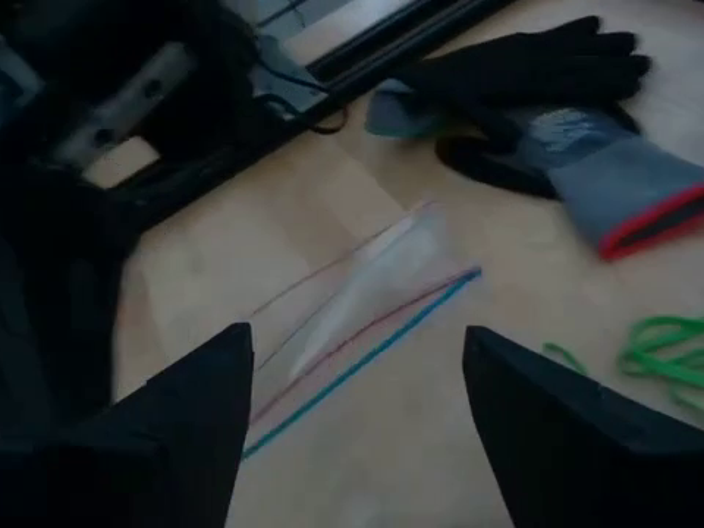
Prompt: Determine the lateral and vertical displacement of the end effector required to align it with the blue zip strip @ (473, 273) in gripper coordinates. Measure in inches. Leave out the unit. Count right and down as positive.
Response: 3.8, 2.4

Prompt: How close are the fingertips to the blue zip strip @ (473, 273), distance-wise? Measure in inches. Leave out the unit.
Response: 9.0

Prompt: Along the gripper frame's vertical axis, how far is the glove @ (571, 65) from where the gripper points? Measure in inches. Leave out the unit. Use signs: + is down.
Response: -2.9

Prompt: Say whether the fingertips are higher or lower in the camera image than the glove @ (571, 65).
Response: lower

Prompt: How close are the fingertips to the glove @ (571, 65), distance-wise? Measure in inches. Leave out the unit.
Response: 13.9

